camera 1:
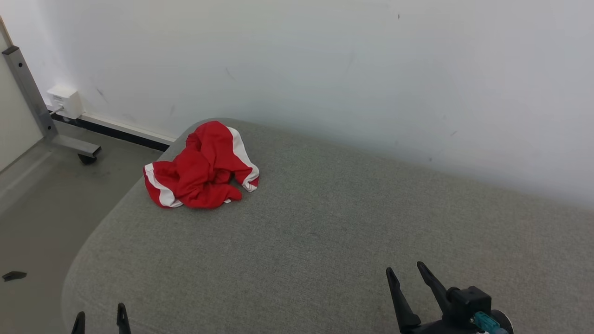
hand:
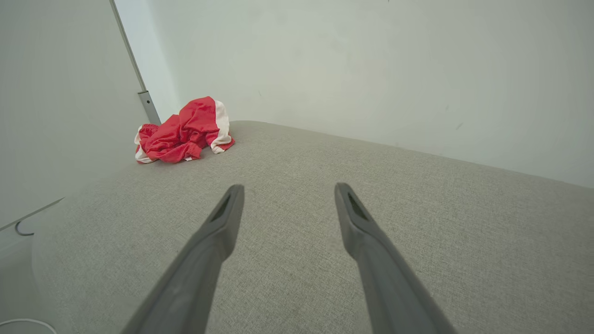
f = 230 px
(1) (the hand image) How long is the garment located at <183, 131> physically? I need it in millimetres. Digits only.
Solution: 180
